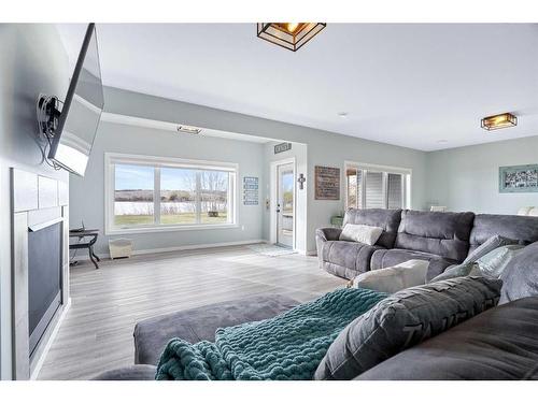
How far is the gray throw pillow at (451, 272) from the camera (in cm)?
117.0
